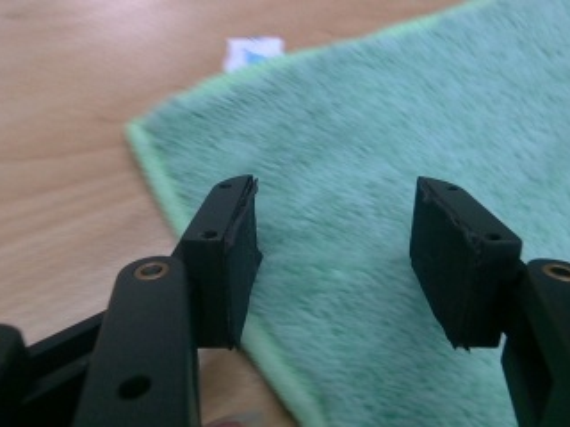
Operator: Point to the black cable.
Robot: Not in the image.
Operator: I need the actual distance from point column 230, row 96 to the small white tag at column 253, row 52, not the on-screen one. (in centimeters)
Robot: 2.8 cm.
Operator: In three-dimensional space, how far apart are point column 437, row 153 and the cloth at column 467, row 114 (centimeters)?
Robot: 2.5 cm.
